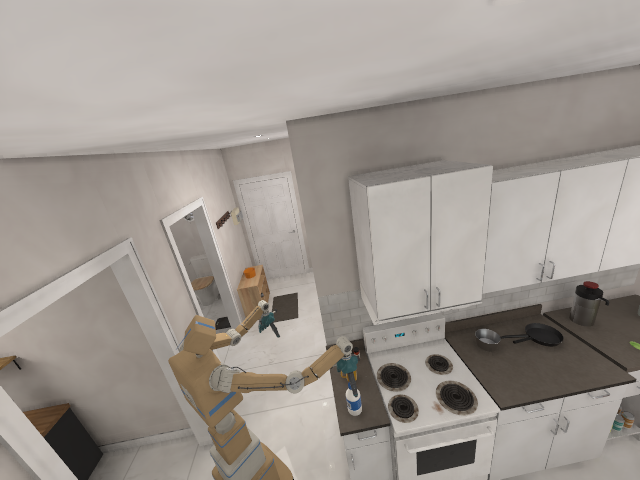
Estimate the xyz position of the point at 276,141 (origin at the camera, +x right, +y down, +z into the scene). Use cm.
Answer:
(-76.3, -172.8, 449.9)

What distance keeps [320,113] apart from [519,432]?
2.34 meters

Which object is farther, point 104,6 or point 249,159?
point 249,159

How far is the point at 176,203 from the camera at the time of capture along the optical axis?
2.57 m

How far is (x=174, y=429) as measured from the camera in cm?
254.2

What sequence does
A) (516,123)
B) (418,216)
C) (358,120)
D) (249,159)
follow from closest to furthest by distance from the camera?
(418,216)
(358,120)
(516,123)
(249,159)

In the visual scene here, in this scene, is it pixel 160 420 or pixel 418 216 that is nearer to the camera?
pixel 418 216

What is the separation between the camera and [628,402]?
202.1 cm

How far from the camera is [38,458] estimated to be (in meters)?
1.04

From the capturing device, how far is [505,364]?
1.78m

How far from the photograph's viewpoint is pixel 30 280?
1.14m

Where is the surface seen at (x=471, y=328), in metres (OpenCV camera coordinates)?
(1.256, 0.733, 2.126)

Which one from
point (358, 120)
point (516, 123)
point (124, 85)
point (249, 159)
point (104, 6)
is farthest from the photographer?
point (249, 159)

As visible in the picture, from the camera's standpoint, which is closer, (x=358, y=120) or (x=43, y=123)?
(x=43, y=123)

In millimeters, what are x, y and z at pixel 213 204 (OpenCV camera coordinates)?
(-1508, -503, 3630)

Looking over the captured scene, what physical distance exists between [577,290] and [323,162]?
2.15 meters

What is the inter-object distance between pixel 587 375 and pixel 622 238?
35.14 inches

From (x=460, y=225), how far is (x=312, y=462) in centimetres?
230.6

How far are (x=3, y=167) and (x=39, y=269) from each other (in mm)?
462

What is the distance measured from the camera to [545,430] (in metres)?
1.69

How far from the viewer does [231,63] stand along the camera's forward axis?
1.365 ft

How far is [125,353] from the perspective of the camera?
2183 mm

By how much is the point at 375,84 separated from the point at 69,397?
11.142 ft
